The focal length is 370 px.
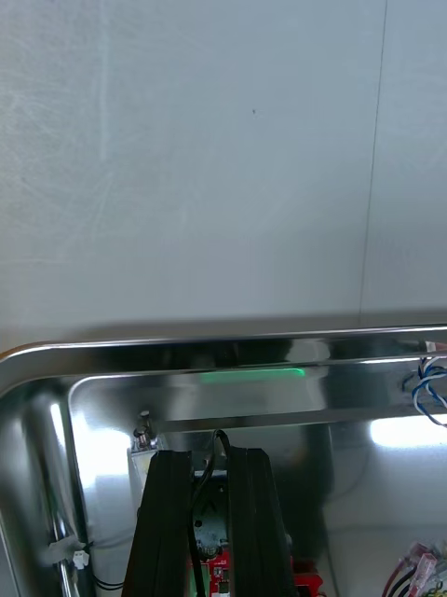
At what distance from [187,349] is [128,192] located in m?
0.06

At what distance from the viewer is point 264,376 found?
15.8 cm

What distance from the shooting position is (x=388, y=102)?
0.13 meters

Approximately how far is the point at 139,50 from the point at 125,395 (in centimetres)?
13.0

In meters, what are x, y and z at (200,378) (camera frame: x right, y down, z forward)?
(-0.006, 0.038, 0.156)

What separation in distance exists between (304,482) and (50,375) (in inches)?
5.15

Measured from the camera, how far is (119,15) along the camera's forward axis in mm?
118

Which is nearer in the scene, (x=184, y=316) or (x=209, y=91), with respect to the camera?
(x=209, y=91)

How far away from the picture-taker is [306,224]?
141 millimetres

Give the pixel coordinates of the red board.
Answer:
(222, 571)

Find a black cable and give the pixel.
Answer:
[211,461]

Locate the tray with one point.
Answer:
(232,352)

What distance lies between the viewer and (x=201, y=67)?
0.405ft

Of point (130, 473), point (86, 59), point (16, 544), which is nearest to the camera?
point (86, 59)

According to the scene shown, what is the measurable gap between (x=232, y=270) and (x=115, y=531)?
14.0cm

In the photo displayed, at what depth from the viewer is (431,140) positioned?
135 millimetres

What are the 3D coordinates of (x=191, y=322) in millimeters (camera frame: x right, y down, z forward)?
(-9, 13, 150)

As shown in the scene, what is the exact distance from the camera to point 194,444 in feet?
0.54

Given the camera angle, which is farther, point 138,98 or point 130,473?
point 130,473

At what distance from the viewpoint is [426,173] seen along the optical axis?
0.14 m
